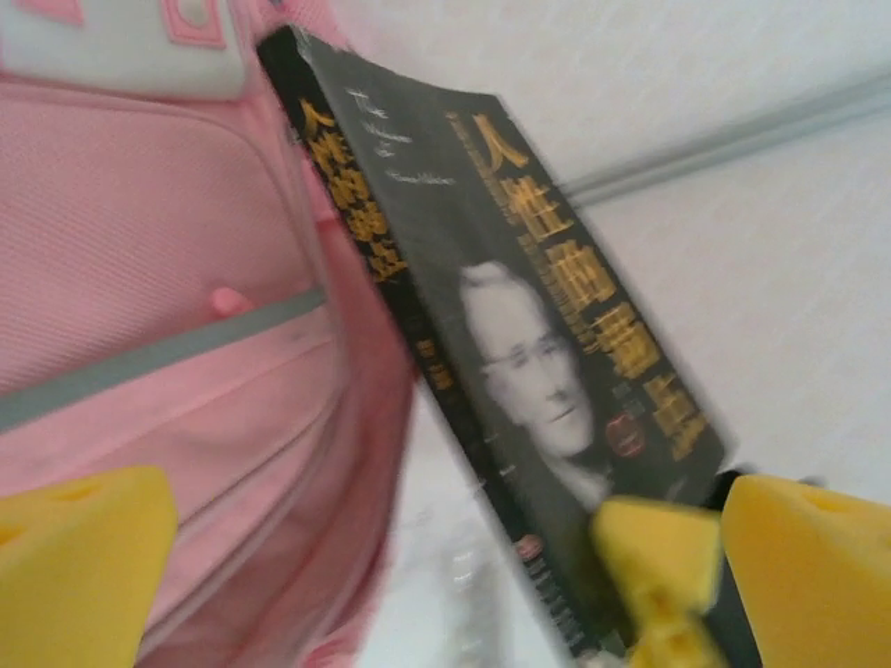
Query: Suppose the grey trim strip seen at 22,407 and a cup placed at the exact middle of the image trade positions. Which way does the grey trim strip seen at 22,407 travel, left or right?
Result: right
Query: If the image were rotated 90 degrees clockwise, would the thin black book seen at 567,407 be below or above the grey trim strip seen at 22,407?
Result: below
Query: Would a rule saying the gripper must be to the right of the thin black book seen at 567,407, in the camera's view, be satisfied?
Result: no
